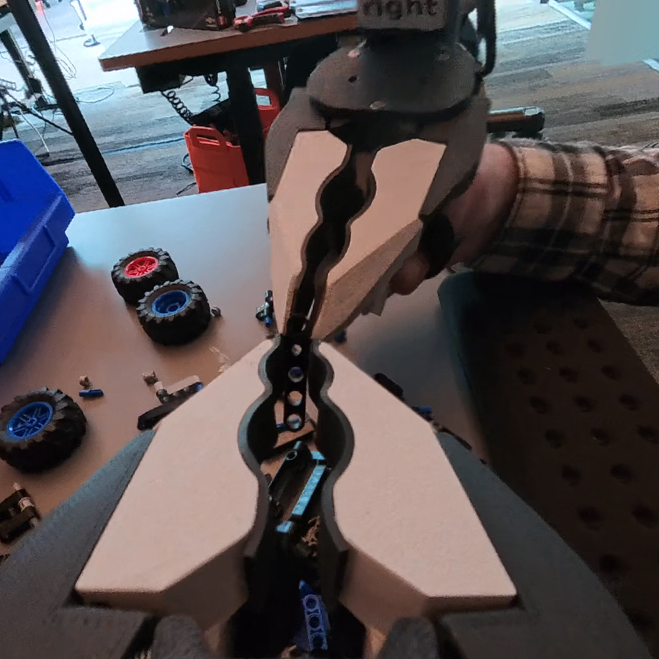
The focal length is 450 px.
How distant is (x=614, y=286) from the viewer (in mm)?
295

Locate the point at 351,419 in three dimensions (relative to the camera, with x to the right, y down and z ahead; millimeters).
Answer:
(4, 21, 96)

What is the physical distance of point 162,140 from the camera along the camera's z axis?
2.741 m

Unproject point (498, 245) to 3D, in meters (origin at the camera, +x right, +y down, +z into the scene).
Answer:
(0.098, -0.046, 0.281)

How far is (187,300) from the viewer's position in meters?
0.353

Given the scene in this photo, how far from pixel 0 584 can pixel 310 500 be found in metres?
0.185

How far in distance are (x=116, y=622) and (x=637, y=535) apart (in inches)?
8.63

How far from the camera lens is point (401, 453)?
0.087m

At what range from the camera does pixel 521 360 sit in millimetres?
273

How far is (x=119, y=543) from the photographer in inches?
2.54

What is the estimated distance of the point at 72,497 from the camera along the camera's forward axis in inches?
2.83

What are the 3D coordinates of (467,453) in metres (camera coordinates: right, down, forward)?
(0.027, 0.025, 0.088)

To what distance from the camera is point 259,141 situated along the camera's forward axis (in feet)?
5.216

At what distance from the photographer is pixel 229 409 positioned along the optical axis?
0.320ft

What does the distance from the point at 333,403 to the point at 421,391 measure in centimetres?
19.9
